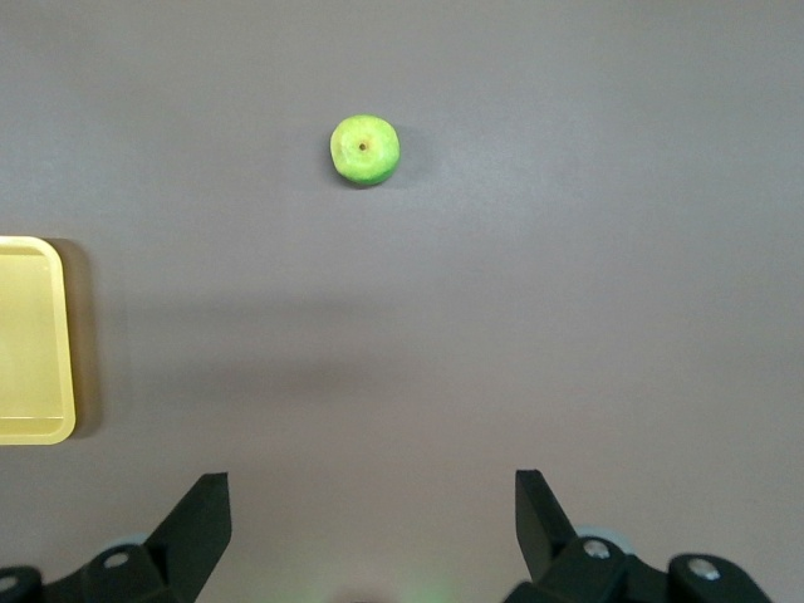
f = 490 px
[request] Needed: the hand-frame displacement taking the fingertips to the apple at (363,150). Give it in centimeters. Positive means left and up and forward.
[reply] (+3.2, +18.6, +40.5)
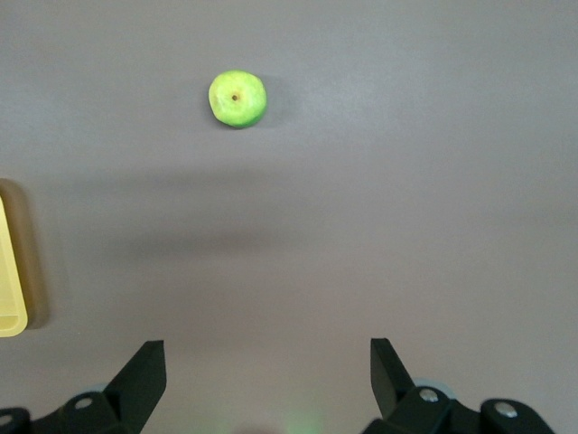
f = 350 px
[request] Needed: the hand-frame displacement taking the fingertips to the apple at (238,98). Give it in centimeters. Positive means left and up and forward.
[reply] (+5.7, +18.6, +33.3)
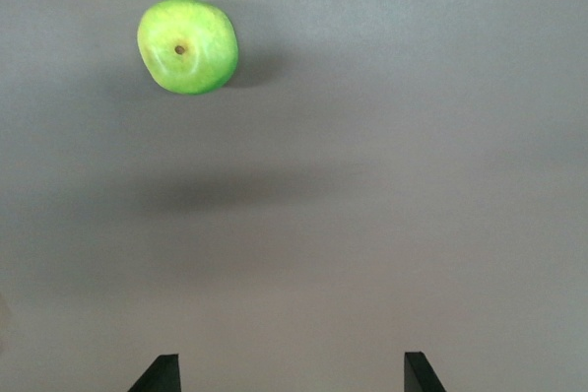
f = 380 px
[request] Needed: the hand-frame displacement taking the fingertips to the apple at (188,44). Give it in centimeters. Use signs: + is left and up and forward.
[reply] (+9.3, +18.6, +16.9)
